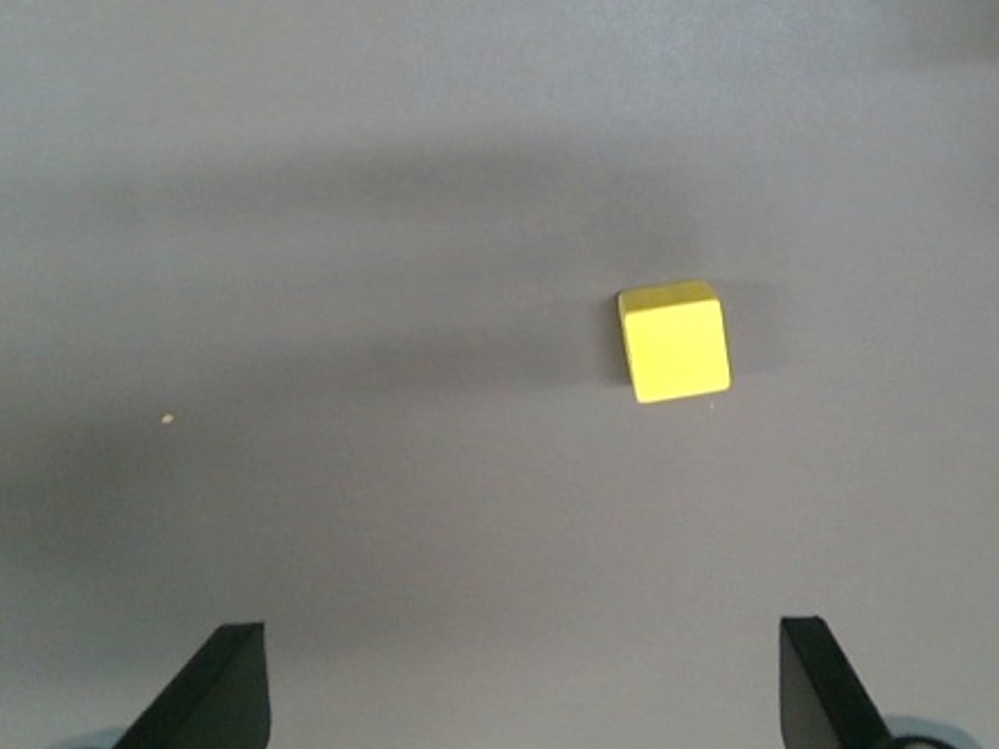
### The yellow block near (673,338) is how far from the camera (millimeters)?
Close to 442 mm.

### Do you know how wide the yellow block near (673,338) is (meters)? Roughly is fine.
Looks like 0.05 m.

